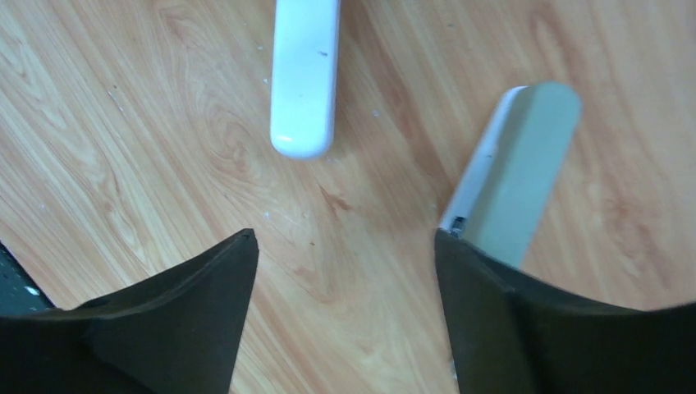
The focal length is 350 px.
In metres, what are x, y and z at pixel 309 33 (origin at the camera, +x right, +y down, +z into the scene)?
(-0.016, -0.072, 0.156)

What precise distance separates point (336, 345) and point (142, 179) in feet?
0.558

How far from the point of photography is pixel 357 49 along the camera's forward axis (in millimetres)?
202

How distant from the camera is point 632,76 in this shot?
0.208m

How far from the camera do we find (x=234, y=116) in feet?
0.689

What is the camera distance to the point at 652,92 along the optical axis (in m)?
0.210

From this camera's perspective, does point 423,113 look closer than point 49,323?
No

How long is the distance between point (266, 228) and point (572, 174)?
0.198 meters

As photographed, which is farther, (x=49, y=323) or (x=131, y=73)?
(x=131, y=73)

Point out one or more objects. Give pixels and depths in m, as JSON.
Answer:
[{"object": "pale green stapler", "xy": [518, 172], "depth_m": 0.173}]

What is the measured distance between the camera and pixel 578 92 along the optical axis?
210 millimetres

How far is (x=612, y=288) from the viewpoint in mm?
241

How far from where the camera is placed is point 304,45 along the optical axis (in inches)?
6.15

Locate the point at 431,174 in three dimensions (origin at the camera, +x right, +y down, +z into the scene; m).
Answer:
(0.054, -0.013, 0.220)

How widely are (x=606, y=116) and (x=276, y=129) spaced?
0.200 meters

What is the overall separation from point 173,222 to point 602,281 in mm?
291

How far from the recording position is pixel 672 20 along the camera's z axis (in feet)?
0.660

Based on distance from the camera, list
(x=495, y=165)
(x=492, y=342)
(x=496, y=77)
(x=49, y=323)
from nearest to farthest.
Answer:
(x=49, y=323)
(x=492, y=342)
(x=495, y=165)
(x=496, y=77)
